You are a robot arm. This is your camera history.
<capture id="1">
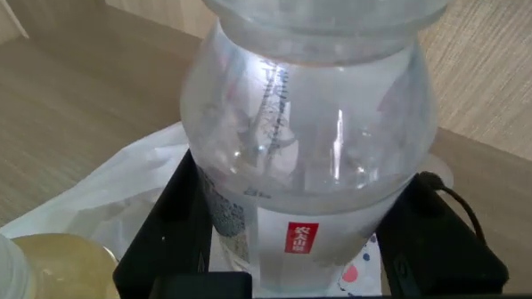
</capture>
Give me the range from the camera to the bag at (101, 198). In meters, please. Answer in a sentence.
I'd say 0.220 m.

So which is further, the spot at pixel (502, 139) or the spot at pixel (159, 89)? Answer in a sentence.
The spot at pixel (159, 89), it's more distant.

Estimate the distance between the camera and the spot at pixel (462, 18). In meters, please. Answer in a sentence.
Its depth is about 0.252 m.

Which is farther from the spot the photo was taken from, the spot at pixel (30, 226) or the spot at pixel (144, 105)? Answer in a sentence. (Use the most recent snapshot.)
The spot at pixel (144, 105) is the more distant one.

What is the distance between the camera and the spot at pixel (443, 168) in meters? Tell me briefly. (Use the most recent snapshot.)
Close to 0.301 m.

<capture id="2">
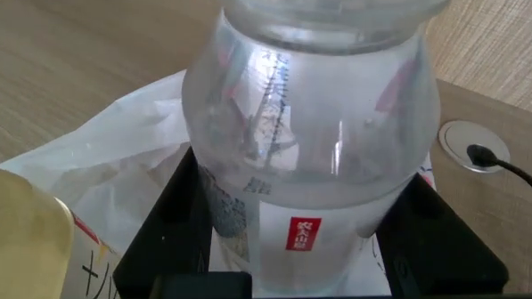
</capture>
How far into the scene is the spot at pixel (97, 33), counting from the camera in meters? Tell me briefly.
Maybe 0.319 m.

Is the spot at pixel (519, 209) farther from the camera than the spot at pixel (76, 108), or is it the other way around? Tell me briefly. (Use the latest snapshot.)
Probably the spot at pixel (76, 108).

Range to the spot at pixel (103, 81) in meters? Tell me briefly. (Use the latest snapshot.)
Roughly 0.271 m from the viewpoint.

